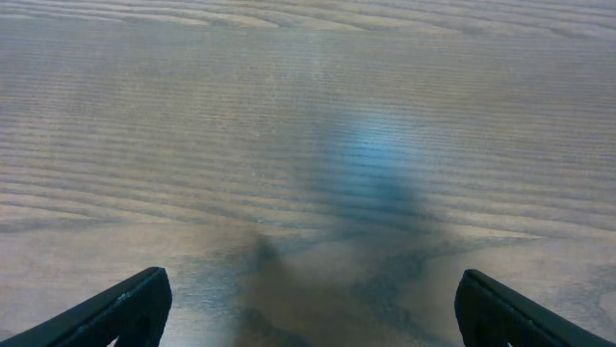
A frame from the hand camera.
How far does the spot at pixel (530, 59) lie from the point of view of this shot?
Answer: 25.3 centimeters
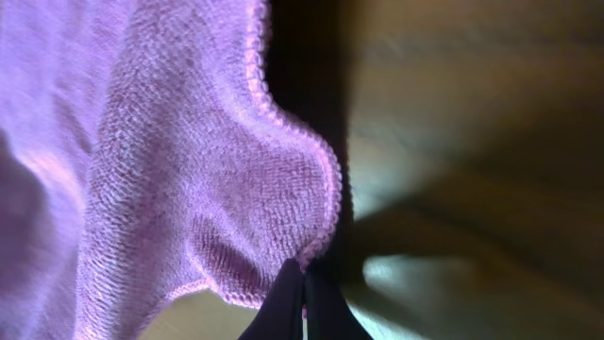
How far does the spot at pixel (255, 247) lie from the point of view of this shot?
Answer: 10.1 centimeters
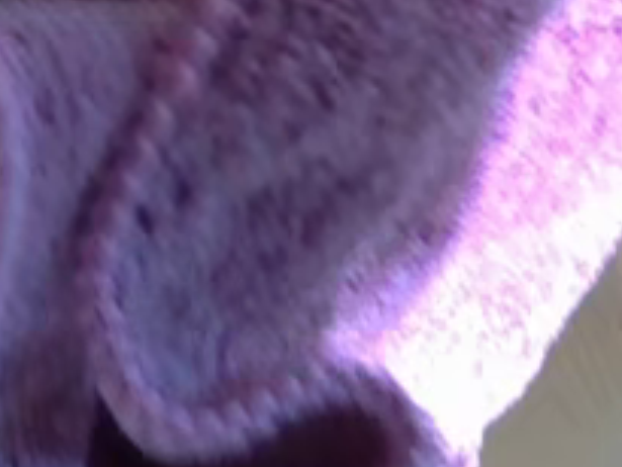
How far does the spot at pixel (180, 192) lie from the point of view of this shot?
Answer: 7.5 centimeters
